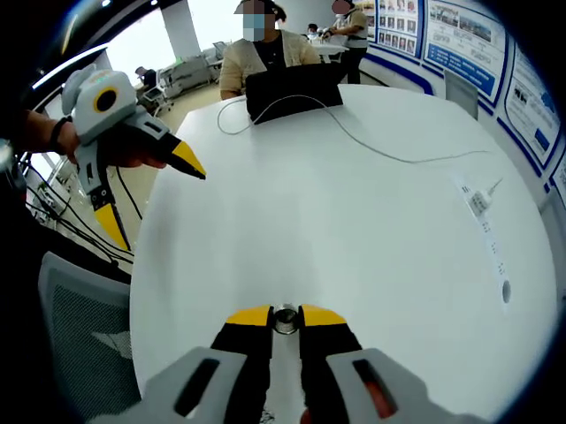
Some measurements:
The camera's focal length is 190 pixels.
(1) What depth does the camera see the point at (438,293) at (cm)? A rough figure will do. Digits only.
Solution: 16
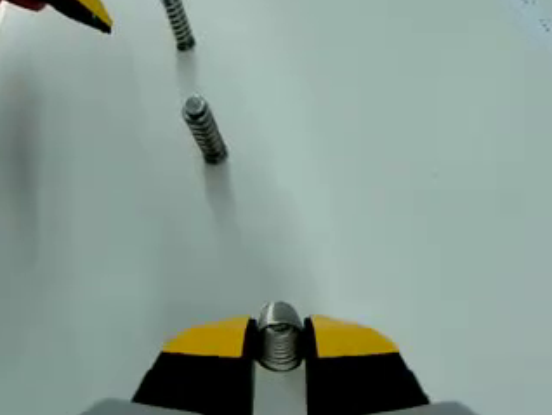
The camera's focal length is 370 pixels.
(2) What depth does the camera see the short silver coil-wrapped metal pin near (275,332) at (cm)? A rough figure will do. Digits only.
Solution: 11
